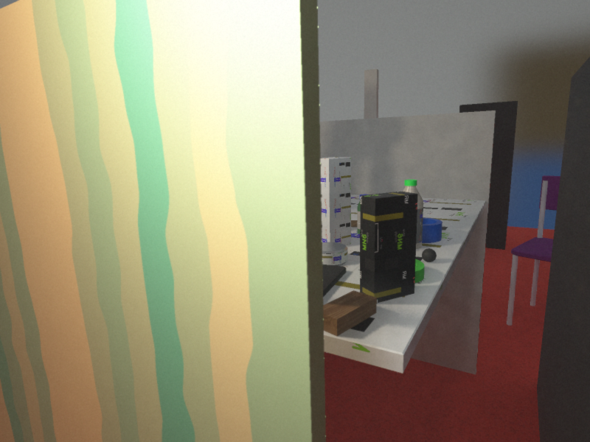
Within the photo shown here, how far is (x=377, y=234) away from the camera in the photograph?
61.1 centimetres

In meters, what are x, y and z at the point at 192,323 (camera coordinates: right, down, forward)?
(-0.075, 0.075, 0.274)

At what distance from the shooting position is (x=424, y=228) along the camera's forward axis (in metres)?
0.982

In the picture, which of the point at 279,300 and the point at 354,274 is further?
the point at 354,274

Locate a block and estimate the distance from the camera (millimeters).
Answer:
[348, 311], 549 millimeters

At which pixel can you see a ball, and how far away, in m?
[428,255], 0.820 m

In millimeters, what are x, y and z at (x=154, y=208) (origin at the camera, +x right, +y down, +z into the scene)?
(-101, -9, 271)

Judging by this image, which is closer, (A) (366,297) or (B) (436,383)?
(A) (366,297)

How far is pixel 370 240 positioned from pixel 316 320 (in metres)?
0.408

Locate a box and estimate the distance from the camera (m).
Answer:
[388,244], 0.624 m

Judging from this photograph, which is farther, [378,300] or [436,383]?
[436,383]

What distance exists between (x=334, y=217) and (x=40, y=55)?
72.7cm

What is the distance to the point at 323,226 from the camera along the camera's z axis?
96.8cm

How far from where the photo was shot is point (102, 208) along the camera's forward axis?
303mm

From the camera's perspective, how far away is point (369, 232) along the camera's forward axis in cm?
62.0

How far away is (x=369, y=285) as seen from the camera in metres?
0.640

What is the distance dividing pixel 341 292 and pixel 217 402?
435 millimetres

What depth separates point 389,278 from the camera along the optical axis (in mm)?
638

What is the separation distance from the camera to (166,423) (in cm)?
31.7

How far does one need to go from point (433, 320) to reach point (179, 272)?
1.783 meters
